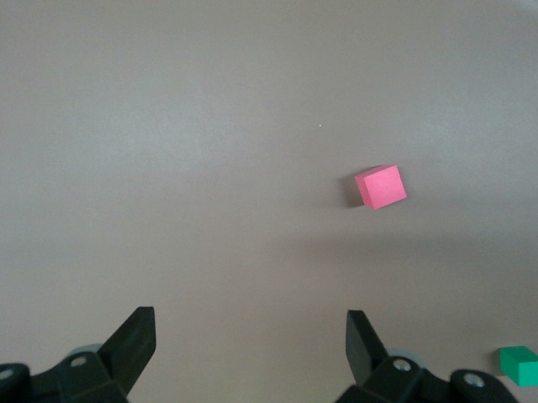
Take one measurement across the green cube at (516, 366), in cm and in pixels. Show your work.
True span ≈ 6.9 cm
Opposite edges: (516, 346), (516, 384)
Span in pixels = 384 - 346 = 38 px
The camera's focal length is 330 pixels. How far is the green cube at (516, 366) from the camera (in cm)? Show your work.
Distance = focal length * true span / span in pixels = 330 * 6.9 / 38 = 59.9 cm
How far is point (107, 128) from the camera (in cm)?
60.5
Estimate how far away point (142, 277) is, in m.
0.643
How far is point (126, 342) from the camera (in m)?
0.121
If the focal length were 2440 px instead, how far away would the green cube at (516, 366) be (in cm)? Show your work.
Distance = focal length * true span / span in pixels = 2440 * 6.9 / 38 = 443.1 cm
